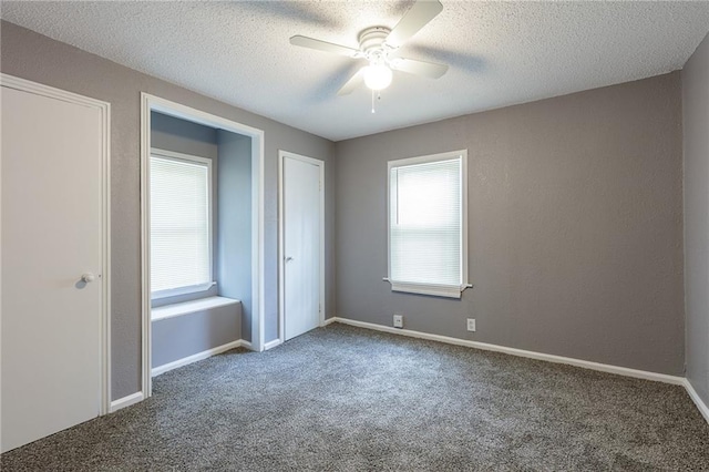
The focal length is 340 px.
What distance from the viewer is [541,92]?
3.00 meters

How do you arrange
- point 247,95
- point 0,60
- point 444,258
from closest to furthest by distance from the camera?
point 0,60
point 247,95
point 444,258

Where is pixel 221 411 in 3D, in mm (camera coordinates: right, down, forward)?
(-909, 1196, 2338)

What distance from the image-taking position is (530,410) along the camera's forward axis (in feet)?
7.59

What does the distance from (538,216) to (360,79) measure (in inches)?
81.9

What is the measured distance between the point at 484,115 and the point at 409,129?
2.76 ft

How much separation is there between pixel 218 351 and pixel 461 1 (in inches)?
138

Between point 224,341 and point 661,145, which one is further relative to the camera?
point 224,341

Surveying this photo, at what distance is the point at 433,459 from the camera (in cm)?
184

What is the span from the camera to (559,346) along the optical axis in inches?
122

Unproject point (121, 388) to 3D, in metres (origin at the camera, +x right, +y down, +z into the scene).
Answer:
(-1.64, 1.07, 2.42)

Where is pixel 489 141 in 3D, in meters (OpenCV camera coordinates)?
(1.35, -0.95, 3.44)

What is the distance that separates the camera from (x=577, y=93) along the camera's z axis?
299 cm

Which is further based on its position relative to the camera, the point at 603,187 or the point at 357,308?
the point at 357,308

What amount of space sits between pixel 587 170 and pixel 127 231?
371 cm

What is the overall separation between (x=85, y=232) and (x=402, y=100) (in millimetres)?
2686

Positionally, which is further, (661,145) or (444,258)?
(444,258)

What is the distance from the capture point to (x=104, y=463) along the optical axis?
1818 mm

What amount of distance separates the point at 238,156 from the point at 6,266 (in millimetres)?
2229

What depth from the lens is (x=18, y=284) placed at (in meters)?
1.96

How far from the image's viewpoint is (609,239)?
9.41 ft

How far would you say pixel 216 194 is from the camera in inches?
155

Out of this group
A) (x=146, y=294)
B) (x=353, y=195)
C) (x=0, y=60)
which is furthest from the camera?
(x=353, y=195)
